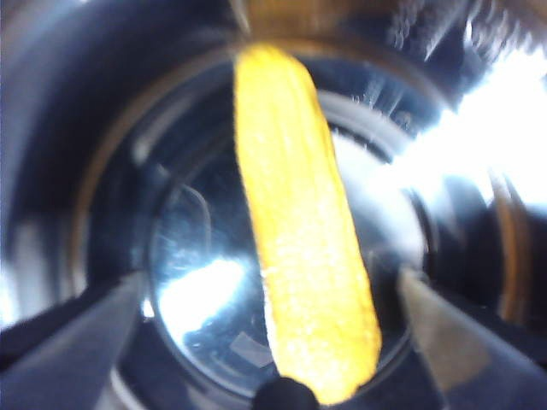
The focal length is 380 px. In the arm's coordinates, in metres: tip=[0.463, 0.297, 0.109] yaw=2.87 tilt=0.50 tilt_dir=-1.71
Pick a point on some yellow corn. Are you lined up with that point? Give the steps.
Yellow corn: pixel (323, 332)
Spot straight below the gripper: (279, 278)
Gap right in the image ~ 0.015 m
Gap up in the image ~ -0.017 m
Image right, in the arm's axes = (cos(yaw), sin(yaw)) = (cos(2.87), sin(2.87)) = (-0.963, 0.268)
Image up, in the arm's axes = (-sin(yaw), cos(yaw)) = (-0.268, -0.963)
Move = gap right * image right + gap up * image up = 0.015 * (-0.963, 0.268) + (-0.017) * (-0.268, -0.963) = (-0.010, 0.020) m
Target = tip + move = (0.463, 0.297) + (-0.010, 0.020) = (0.453, 0.317) m
Length of the move = sqrt((-0.010)**2 + 0.020**2) = 0.022 m
Lined up (within 0.02 m)? 0.022 >= 0.02, so no
